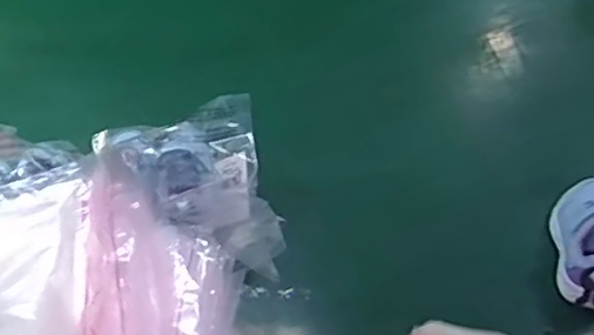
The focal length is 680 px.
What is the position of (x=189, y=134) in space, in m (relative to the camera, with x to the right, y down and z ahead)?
(-0.124, -0.036, 0.763)

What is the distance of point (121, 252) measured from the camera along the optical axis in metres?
0.448

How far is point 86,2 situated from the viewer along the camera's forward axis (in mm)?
1130

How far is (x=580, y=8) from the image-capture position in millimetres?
1256

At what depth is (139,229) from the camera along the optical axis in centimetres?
46.9

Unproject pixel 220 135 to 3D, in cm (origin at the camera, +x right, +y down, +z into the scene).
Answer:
(-8.8, -3.4, 75.6)

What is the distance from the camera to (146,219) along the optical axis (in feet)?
1.585

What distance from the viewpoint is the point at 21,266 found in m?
0.482

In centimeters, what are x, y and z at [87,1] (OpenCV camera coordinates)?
(-35.5, -27.6, 112.9)

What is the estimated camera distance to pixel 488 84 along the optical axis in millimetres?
1069

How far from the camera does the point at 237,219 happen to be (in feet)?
2.396

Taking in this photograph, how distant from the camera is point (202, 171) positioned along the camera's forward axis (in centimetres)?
73.3
